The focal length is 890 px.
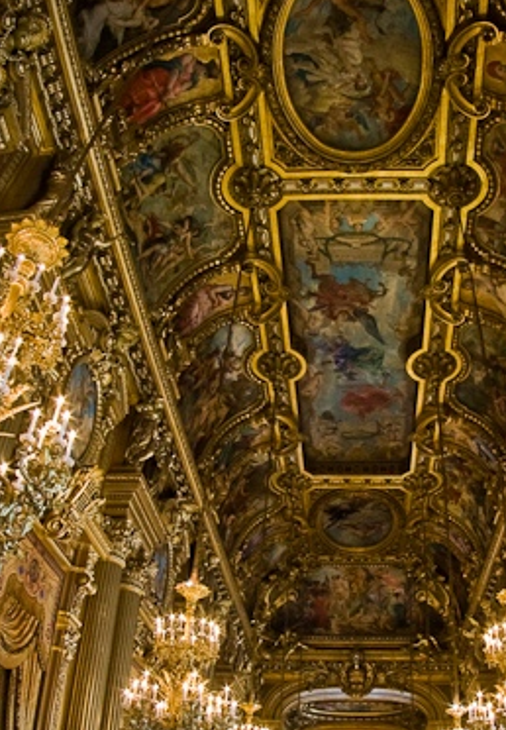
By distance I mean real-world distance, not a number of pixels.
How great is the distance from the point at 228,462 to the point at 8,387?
44.0ft

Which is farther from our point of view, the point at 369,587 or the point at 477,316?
the point at 369,587

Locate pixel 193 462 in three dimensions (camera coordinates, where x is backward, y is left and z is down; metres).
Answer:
(-17.41, 1.15, 1.92)

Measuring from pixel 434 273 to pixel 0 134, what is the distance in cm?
752

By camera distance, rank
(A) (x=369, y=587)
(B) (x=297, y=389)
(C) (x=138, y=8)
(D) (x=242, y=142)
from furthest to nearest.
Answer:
(A) (x=369, y=587) → (B) (x=297, y=389) → (D) (x=242, y=142) → (C) (x=138, y=8)

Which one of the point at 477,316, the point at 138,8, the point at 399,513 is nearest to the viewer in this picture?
the point at 138,8

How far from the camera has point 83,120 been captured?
10846 millimetres

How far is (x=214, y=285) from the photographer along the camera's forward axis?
15.3 m

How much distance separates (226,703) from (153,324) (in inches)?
232

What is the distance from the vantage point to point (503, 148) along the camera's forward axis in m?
12.8

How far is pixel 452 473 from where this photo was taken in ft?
68.8

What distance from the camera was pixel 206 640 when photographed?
39.1 feet

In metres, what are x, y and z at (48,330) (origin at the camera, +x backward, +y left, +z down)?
(-7.54, 1.65, -0.25)

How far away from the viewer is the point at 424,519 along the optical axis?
885 inches

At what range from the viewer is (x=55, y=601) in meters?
12.7

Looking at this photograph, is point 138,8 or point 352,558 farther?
point 352,558

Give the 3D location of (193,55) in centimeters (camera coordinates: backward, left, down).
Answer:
(-1179, 70, -376)

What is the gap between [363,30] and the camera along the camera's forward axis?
11.8m

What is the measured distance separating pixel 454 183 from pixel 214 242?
377 centimetres

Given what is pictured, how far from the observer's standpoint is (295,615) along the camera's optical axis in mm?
28478

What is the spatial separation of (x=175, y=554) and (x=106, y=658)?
15.1 ft

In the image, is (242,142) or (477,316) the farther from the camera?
(477,316)

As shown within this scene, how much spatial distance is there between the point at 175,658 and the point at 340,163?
24.2 feet
